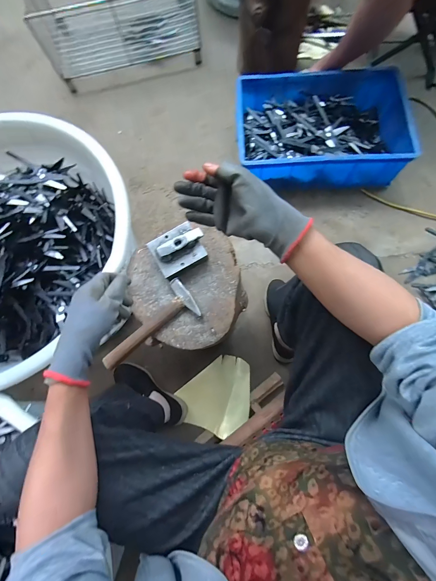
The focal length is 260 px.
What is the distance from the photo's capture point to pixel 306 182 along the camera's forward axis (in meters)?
0.838

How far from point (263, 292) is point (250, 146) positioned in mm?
484

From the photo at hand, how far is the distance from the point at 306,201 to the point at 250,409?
67.6 centimetres

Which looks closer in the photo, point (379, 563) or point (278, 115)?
point (379, 563)

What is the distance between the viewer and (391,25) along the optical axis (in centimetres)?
67.5

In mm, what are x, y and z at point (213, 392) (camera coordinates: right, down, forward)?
(-13, 302, 767)

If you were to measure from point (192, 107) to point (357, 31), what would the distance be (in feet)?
1.951

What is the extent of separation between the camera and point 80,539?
26.3cm

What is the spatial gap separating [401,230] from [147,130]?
1.001 metres

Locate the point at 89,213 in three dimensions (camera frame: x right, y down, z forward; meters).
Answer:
(-0.372, -0.222, 0.753)

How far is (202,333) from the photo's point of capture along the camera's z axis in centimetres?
50.8

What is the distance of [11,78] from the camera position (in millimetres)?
1248

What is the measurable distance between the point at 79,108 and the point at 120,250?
0.979 metres

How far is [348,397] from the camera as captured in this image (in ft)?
1.264

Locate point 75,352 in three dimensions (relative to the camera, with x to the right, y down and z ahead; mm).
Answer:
(-166, 72, 304)

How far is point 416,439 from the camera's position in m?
0.235

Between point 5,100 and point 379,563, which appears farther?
point 5,100

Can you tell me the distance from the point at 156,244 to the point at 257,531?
44.0 centimetres

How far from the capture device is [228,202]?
13.55 inches

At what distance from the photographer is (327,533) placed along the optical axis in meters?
0.220

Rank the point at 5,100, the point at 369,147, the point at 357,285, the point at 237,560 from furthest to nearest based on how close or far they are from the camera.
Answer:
the point at 5,100, the point at 369,147, the point at 357,285, the point at 237,560

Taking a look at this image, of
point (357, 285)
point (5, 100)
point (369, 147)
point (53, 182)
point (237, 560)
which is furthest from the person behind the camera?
point (5, 100)

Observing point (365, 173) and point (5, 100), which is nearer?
point (365, 173)
